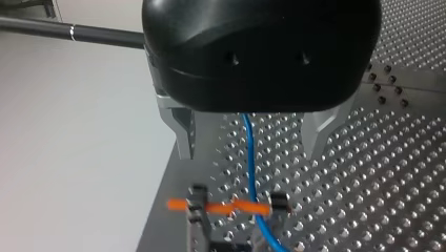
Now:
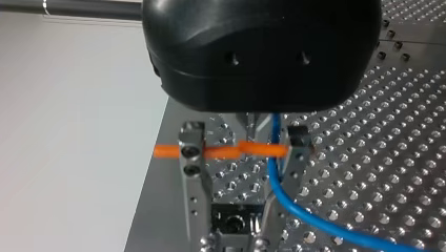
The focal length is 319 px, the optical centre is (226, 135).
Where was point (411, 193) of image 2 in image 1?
[399, 235]
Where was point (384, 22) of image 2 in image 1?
[387, 67]
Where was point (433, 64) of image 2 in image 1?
[431, 111]
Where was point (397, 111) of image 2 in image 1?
[392, 155]
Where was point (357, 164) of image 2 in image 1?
[350, 203]
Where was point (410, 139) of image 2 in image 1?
[403, 182]
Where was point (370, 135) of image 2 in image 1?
[365, 177]
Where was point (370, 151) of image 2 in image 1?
[364, 192]
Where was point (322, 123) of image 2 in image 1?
[320, 161]
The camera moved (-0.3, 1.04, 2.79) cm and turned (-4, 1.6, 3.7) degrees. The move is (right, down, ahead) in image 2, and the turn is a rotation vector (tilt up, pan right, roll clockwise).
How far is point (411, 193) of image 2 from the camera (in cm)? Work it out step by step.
Match in image 1: (399, 235)
Lens distortion: small
With the camera's turn undone = (399, 235) rotated by (4, -1.6, -3.7) degrees = (390, 199)
Parallax in x = 390 - 411 = -21 px
Pixels from centre = 390 - 226 = 164 px
Depth = (focal length * move right - pixels from centre * move ahead) / parallax = (319 * (-0.3) - 164 * 2.79) / (-21) = (-95.7 - 457.56) / (-21) = -553.26 / (-21) = 26.3 cm
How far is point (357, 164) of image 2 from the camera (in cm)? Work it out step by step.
Match in image 1: (350, 203)
Lens distortion: small
With the camera's turn undone = (350, 203) rotated by (4, -1.6, -3.7) degrees = (342, 172)
Parallax in x = 342 - 357 = -15 px
Pixels from centre = 342 - 226 = 116 px
Depth = (focal length * move right - pixels from centre * move ahead) / parallax = (319 * (-0.3) - 116 * 2.79) / (-15) = (-95.7 - 323.64) / (-15) = -419.34 / (-15) = 28.0 cm
